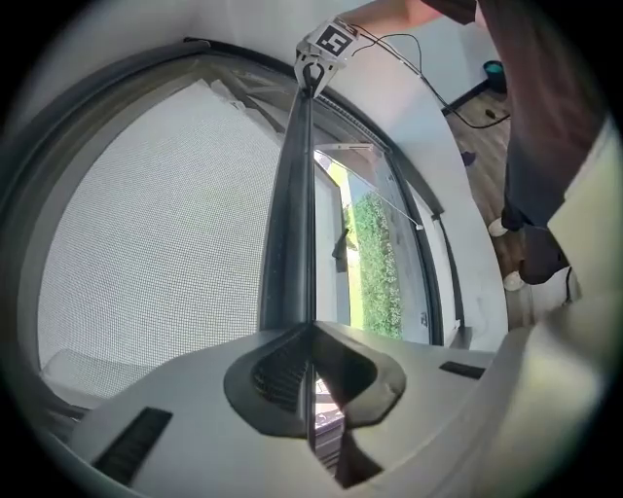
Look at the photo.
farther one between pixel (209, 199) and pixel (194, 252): Pixel (209, 199).
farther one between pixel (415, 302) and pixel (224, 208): Pixel (415, 302).
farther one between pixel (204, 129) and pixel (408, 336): Pixel (408, 336).
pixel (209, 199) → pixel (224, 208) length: 1.4 inches.
